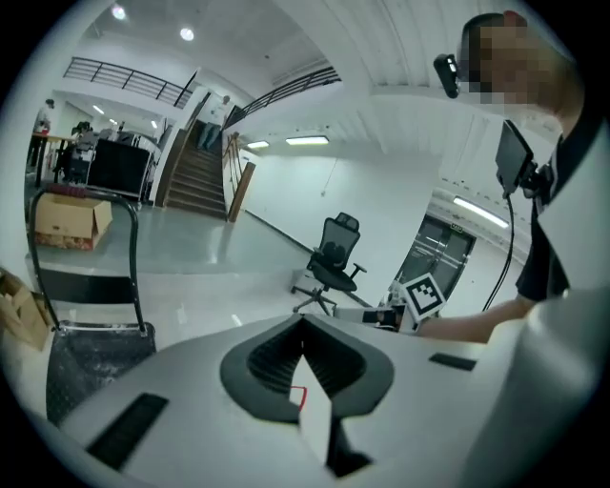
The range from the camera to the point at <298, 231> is 3.3 m.
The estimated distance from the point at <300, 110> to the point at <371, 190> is 1.9 m.
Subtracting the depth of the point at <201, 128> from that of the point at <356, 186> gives -1.0 m.
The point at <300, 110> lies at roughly 2.0 m from the camera.
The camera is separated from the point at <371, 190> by 2.3 m.
